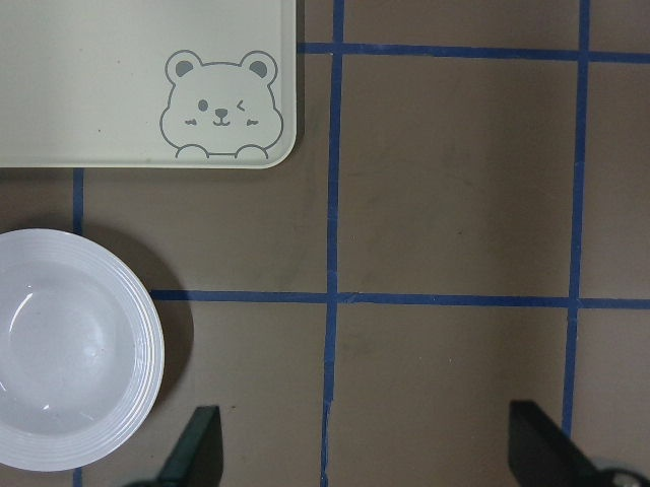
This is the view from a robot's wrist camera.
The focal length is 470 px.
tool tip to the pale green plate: No pale green plate in this image.
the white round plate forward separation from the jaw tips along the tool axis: 0.280 metres.
